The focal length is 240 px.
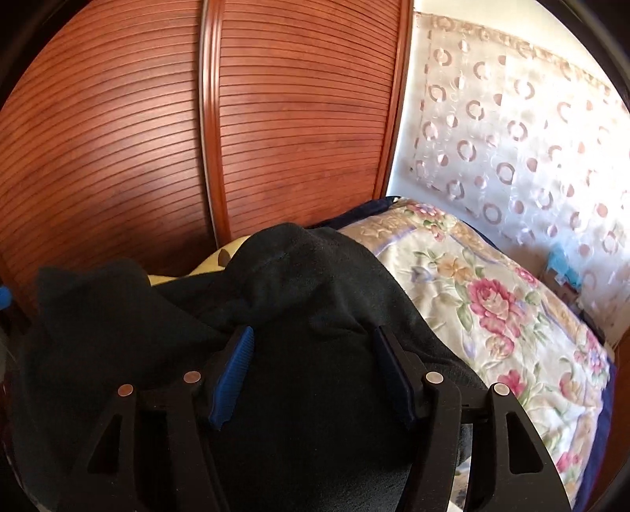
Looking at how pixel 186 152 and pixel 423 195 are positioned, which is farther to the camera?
pixel 423 195

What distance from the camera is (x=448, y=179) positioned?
54.17 inches

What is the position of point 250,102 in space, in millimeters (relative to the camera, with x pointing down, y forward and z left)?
(-415, 504, 168)

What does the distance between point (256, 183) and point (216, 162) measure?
155mm

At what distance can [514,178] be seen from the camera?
101.9cm

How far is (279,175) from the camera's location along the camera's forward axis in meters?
0.727

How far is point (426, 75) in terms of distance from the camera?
3.624 feet

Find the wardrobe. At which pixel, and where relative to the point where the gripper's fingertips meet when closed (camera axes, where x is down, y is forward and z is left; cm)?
(158,138), offset (-33.1, 28.8, 36.5)

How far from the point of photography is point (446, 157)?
52.00 inches

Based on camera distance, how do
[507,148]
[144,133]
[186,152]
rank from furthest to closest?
[507,148] → [186,152] → [144,133]

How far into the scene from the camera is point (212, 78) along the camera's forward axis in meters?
0.402

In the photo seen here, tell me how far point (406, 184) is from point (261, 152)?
132.0 cm

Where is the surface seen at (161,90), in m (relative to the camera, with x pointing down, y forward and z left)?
(-0.387, 0.348, 0.341)

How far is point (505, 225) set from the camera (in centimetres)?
118.4

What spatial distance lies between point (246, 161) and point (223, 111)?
0.548ft

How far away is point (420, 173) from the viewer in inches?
59.61

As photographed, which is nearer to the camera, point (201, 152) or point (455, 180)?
point (201, 152)

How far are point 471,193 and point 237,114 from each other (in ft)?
4.705
